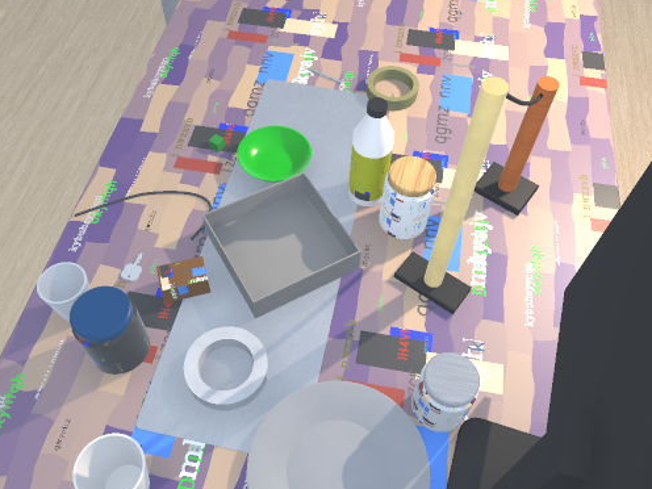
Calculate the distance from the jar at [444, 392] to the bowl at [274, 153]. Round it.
They're about 54 centimeters apart.
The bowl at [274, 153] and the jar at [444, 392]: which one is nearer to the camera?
The jar is closer to the camera.
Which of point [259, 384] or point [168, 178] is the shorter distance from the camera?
I'd say point [259, 384].
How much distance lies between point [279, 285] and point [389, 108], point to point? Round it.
Around 43 centimeters, point to point.
